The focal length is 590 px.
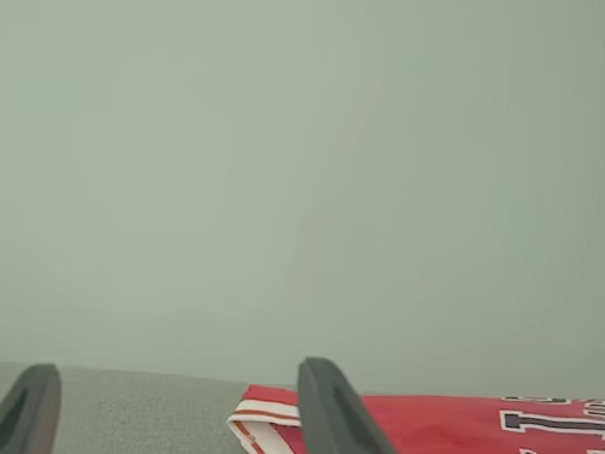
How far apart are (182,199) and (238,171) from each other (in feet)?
0.220

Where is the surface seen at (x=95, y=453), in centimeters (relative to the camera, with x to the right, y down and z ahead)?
(-13.4, 14.8, 36.0)

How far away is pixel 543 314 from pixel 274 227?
30.2 cm

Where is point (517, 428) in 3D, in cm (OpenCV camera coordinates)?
(10.9, 10.3, 32.1)

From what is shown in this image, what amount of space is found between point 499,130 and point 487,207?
0.075 meters

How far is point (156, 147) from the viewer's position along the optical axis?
638 mm

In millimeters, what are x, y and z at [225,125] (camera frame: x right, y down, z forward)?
(-82, -105, 640)

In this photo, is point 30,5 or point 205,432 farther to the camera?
point 30,5

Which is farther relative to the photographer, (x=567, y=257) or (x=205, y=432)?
(x=567, y=257)

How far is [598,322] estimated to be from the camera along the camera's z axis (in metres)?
0.707

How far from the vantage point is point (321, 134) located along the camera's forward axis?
0.650m

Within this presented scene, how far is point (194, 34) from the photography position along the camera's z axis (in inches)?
24.50

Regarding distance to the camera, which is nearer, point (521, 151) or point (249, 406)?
point (249, 406)

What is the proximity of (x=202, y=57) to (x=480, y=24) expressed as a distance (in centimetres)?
26.5

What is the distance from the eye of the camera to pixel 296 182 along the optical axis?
0.655 m

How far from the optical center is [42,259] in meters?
0.648

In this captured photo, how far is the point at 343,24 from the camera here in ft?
2.079

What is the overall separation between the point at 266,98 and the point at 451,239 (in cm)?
24.2

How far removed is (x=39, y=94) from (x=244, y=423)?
446mm

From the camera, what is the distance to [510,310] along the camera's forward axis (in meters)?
0.691

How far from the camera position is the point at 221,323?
67.4cm
